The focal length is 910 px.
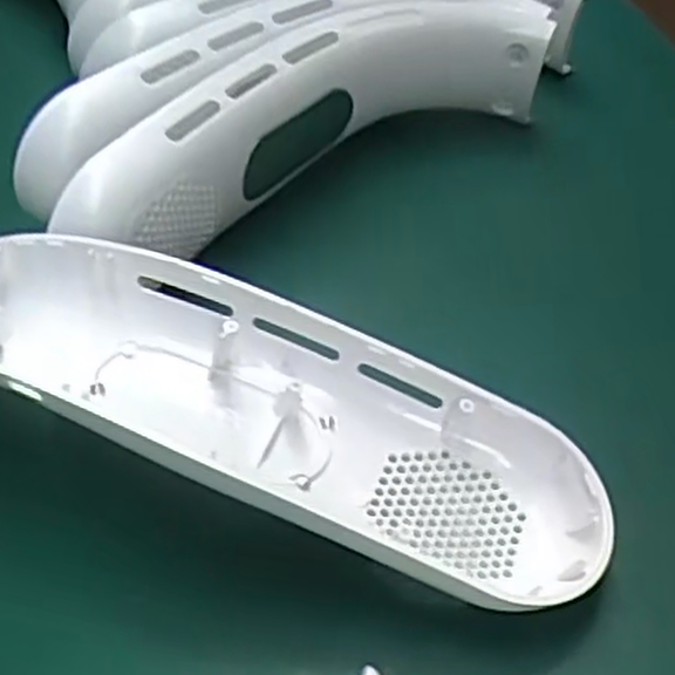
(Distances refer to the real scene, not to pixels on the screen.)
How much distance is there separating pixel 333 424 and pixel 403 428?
0.058ft

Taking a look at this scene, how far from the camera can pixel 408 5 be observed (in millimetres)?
340

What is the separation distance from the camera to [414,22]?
13.23 inches

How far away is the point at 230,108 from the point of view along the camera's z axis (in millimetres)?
288

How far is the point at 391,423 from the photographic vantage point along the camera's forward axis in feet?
0.745

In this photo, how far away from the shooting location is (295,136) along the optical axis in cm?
31.7

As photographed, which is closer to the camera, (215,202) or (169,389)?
(169,389)

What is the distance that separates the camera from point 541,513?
0.223m

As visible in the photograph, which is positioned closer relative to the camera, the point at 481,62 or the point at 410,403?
the point at 410,403

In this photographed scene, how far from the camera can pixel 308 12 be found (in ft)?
1.093

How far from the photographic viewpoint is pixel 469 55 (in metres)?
0.344

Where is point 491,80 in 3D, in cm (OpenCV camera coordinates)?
(5.9, -9.7, 35.1)

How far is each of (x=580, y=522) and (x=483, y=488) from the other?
0.025m

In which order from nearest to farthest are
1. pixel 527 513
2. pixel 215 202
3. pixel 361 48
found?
pixel 527 513, pixel 215 202, pixel 361 48

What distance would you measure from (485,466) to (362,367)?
4.0 centimetres

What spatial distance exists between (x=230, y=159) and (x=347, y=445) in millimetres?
115

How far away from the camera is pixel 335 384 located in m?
0.229

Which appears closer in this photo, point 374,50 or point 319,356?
point 319,356

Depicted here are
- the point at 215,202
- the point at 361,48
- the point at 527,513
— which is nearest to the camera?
the point at 527,513

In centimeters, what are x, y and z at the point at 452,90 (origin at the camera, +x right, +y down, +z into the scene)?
(4.4, -9.4, 35.5)

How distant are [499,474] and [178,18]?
20.7cm

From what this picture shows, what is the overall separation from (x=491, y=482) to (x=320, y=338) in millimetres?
56

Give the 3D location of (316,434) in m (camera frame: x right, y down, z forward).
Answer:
(-0.005, 0.024, 0.225)
